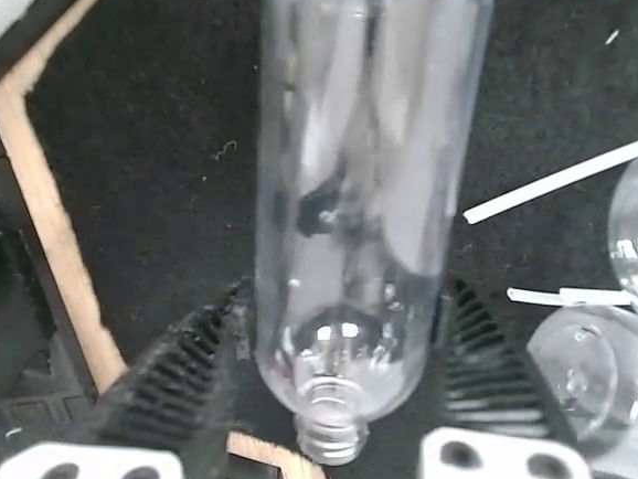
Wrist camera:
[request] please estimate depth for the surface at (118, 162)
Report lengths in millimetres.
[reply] ~144 mm
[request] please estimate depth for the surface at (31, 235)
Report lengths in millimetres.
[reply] ~153 mm
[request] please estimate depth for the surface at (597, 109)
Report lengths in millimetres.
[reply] ~131 mm
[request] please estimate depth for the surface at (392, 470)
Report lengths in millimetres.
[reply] ~173 mm
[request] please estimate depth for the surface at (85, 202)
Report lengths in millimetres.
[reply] ~149 mm
